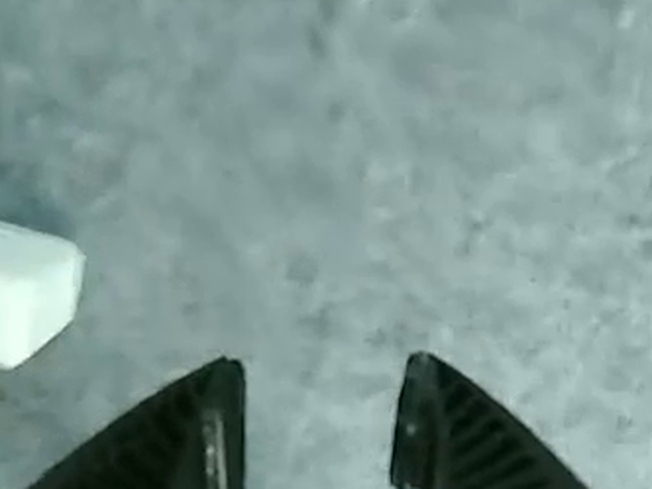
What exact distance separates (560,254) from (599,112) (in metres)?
0.035

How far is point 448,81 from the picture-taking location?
0.642ft

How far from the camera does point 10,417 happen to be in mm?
226

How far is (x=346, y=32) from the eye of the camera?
19.2 centimetres

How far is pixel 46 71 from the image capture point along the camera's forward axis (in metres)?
0.194

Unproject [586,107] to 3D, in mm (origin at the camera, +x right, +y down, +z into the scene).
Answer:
(58, -31, 198)

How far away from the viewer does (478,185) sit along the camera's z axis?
0.204 m

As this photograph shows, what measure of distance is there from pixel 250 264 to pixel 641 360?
10.0 centimetres

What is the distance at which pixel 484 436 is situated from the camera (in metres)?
0.109

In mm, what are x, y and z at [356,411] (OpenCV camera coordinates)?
(8, 42, 226)

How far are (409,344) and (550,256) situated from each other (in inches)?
1.59

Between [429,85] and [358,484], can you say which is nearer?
[429,85]

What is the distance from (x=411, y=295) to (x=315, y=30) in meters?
0.067

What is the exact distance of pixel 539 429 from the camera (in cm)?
22.9

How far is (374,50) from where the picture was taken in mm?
193

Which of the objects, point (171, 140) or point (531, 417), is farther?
point (531, 417)

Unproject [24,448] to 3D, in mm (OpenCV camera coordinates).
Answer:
(-78, 53, 230)

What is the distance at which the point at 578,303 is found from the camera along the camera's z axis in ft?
0.708

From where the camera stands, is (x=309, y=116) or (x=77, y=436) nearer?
(x=309, y=116)

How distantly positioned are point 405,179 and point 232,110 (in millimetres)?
43

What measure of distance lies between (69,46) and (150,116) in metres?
0.023
